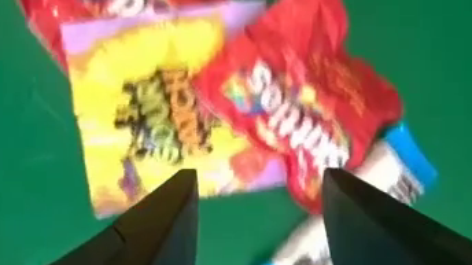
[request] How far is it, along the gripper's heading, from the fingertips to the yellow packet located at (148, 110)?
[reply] approx. 6.2 cm
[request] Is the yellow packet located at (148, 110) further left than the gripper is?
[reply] yes
